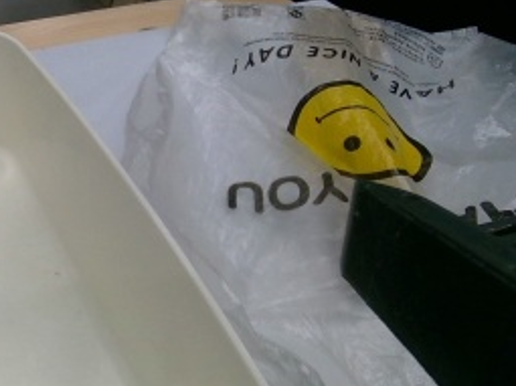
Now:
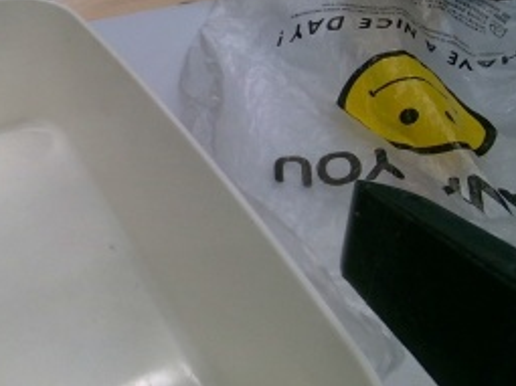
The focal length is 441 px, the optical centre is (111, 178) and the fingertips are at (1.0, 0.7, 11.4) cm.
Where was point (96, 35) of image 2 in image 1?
[39, 66]
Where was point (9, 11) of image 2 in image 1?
out of view
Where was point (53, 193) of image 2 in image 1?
[2, 218]
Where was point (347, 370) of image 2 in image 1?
out of view
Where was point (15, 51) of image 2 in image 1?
out of view
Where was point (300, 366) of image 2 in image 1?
out of view
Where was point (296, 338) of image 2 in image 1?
[218, 373]
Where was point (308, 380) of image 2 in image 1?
out of view
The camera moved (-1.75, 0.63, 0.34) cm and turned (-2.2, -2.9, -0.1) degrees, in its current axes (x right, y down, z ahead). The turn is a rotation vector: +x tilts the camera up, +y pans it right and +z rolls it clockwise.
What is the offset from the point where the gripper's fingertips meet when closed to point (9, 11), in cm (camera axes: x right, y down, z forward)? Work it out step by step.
Same point in image 1: out of view, so can't triangulate
Depth by eye ≈ 25.4 cm
Right of the camera = (x − centre x) × depth / focal length = (9 − 111) × 25.4 / 441 = -5.9 cm
Down from the camera = (y − centre y) × depth / focal length = (11 − 178) × 25.4 / 441 = -9.6 cm
From the fingertips = (right, down, depth) − fingertips = (-5.9, -9.6, 25.4) − (1.0, 0.7, 11.4) = (-6.9, -10.3, 14.0) cm
If I closed now, would that point be between the fingertips? no
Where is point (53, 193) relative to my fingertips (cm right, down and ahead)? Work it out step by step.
Same point in image 1: (2, 218)
Lens distortion: small
Without the rotation = (2, 218) rotated by (2.2, 2.9, 0.1) degrees = (26, 200)
Shift in x = 26 − 53 = -27 px
Pixels from centre = 26 − 111 = -85 px
Depth = (focal length × move right − pixels from centre × move ahead) / shift = (441 × (-1.75) − (-85) × 0.34) / (-27) = (-771.75 − (-28.9)) / (-27) = -742.85 / (-27) = 27.5 cm
Right of the camera = (x − centre x) × depth / focal length = (53 − 111) × 27.5 / 441 = -3.6 cm
Down from the camera = (y − centre y) × depth / focal length = (193 − 178) × 27.5 / 441 = 0.9 cm
From the fingertips = (right, down, depth) − fingertips = (-3.6, 0.9, 27.5) − (1.0, 0.7, 11.4) = (-4.6, 0.2, 16.1) cm
If I closed now, would that point be between the fingertips? no
